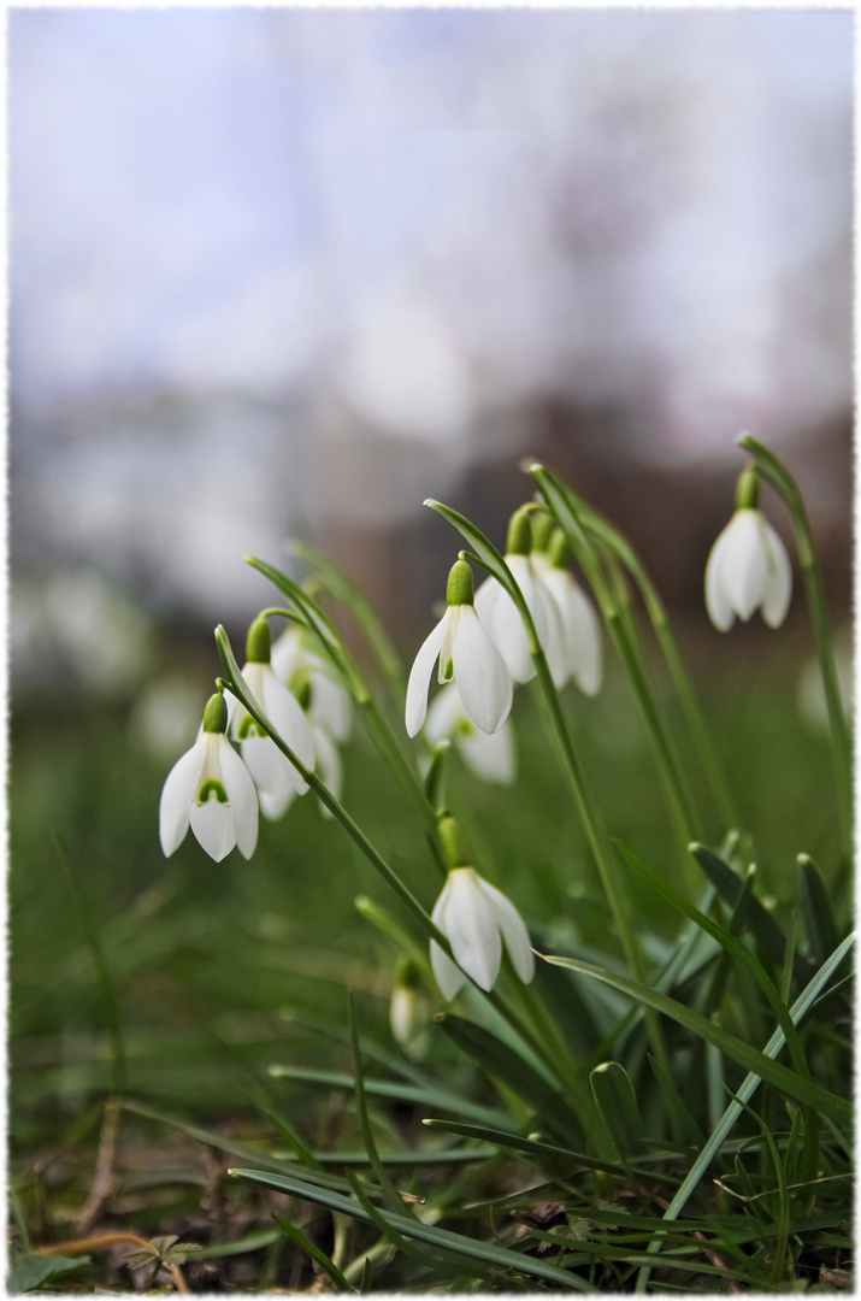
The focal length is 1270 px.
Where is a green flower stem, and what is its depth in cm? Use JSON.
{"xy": [566, 748], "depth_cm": 19.2}
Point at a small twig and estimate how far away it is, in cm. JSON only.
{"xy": [111, 1241], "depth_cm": 21.2}
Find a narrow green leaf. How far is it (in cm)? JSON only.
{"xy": [420, 1230], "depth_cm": 17.9}
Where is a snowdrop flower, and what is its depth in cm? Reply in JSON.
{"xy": [279, 717], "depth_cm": 18.6}
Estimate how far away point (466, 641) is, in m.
0.178
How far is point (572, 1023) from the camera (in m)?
0.221
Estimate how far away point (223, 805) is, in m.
0.182
